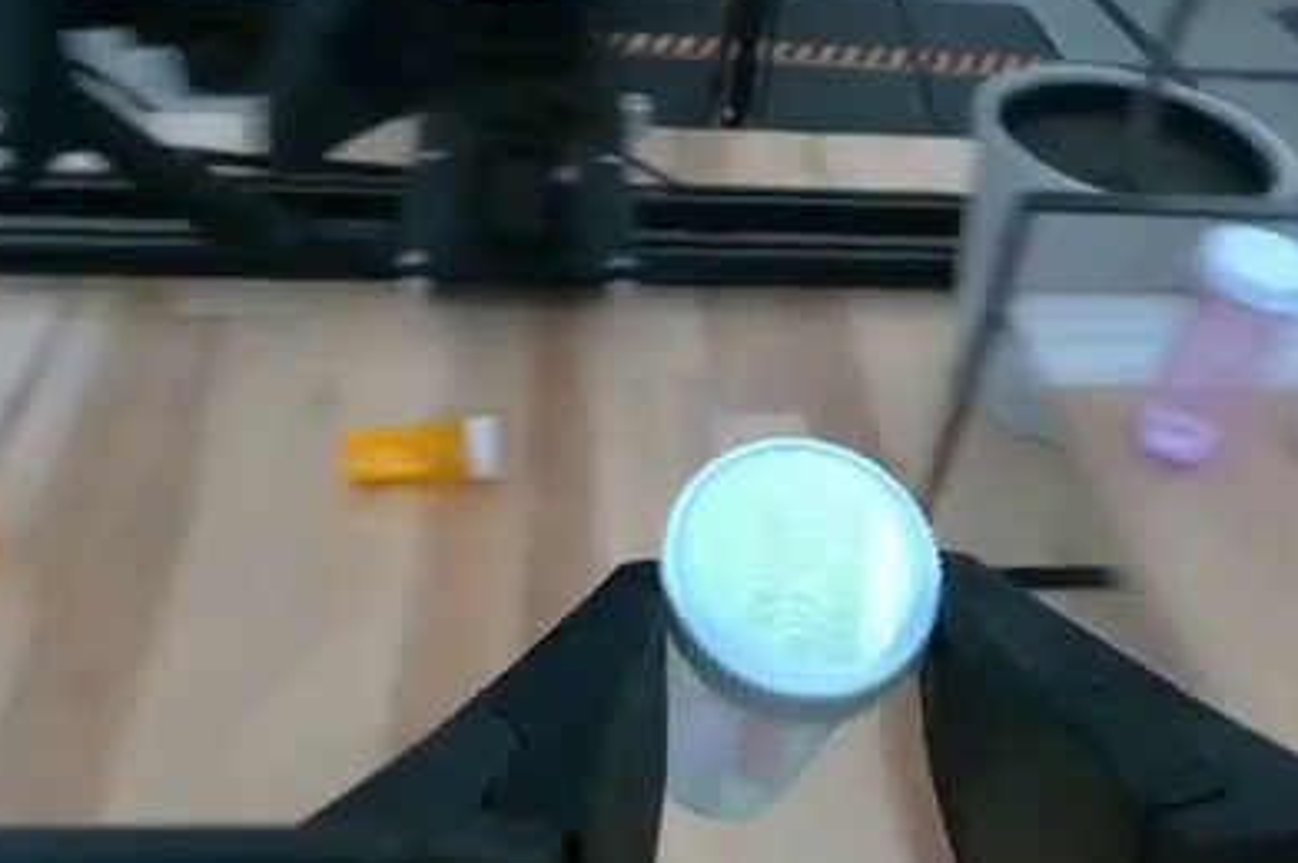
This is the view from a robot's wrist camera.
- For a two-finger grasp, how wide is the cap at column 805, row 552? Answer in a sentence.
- The estimated width of the cap at column 805, row 552 is 24 millimetres.
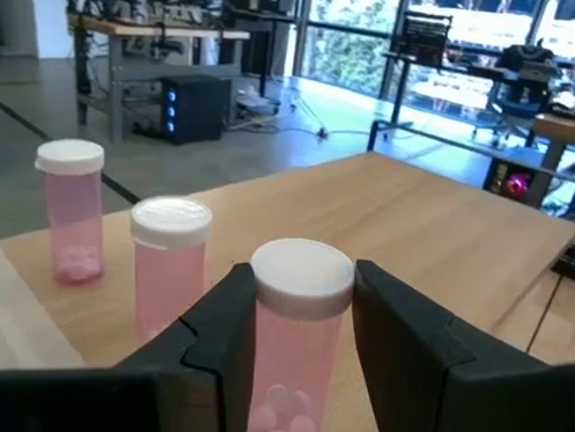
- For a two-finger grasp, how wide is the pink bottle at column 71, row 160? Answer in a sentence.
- The estimated width of the pink bottle at column 71, row 160 is 22 millimetres.
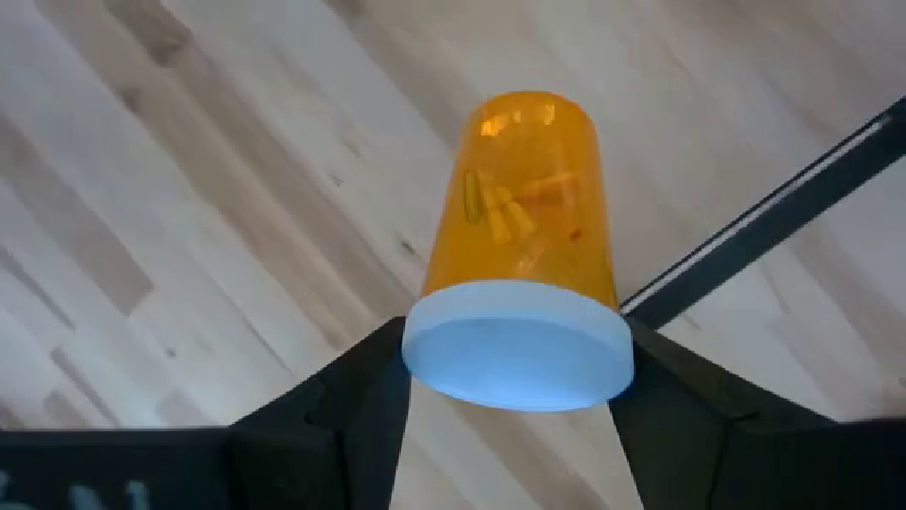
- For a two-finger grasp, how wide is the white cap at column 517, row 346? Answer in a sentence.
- The estimated width of the white cap at column 517, row 346 is 42 millimetres.
